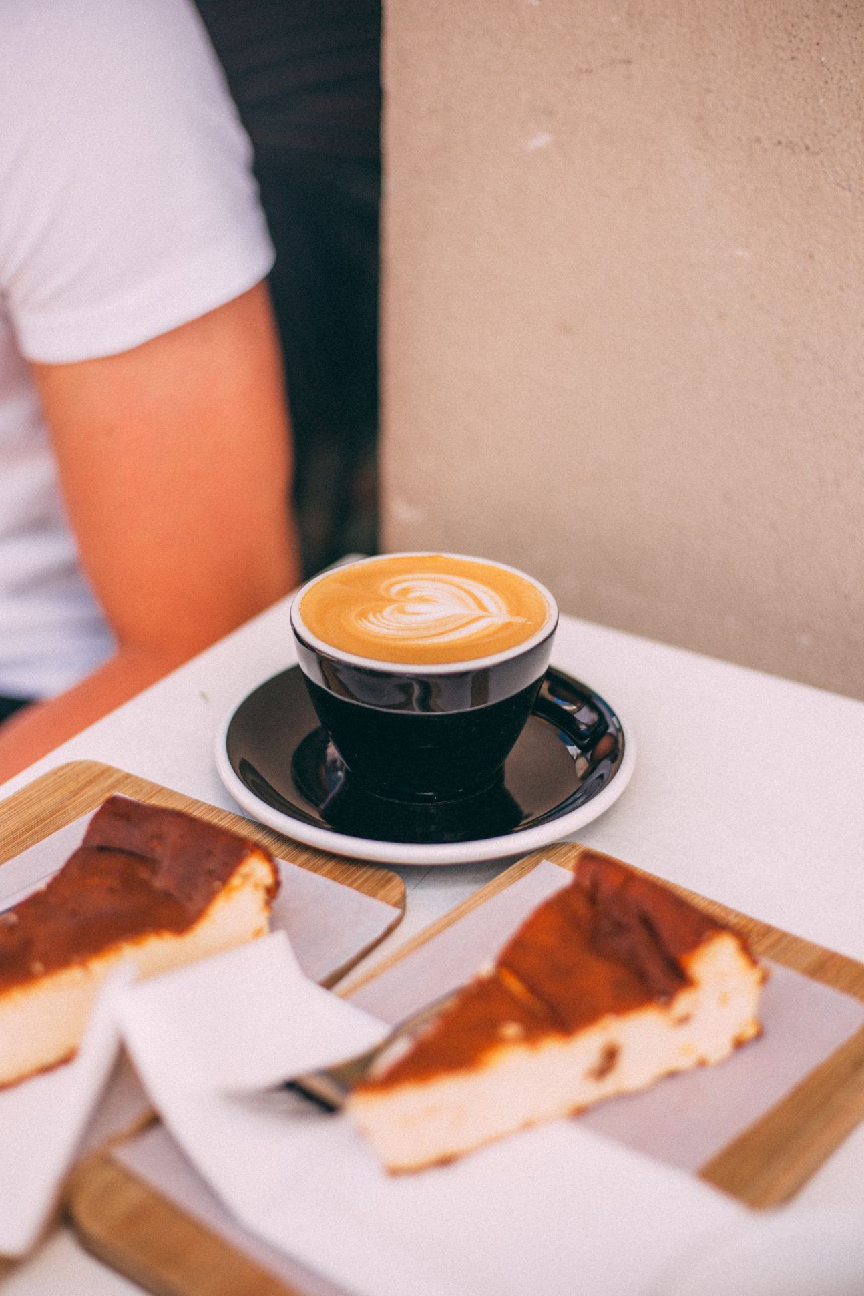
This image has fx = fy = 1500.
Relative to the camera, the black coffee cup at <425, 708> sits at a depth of 49.9 cm.
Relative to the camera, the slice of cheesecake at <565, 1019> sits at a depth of 40.9 cm.
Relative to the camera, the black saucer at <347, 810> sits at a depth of 53.2 cm.
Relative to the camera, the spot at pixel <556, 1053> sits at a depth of 40.4 cm.
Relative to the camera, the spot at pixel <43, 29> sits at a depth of 64.6 cm.
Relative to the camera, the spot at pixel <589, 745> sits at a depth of 56.5 cm.
